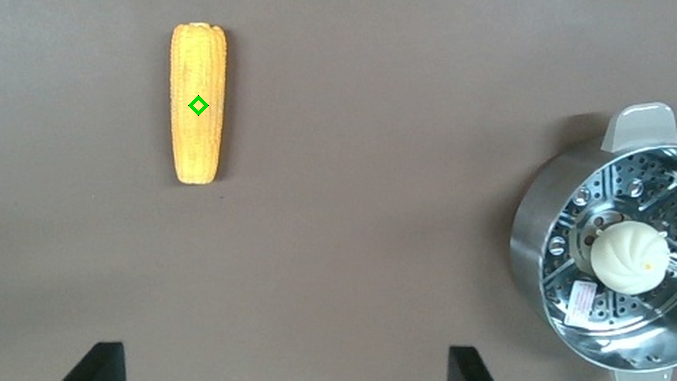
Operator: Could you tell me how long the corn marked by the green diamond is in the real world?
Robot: 15.2cm
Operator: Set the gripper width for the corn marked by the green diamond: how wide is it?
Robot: 4.9cm
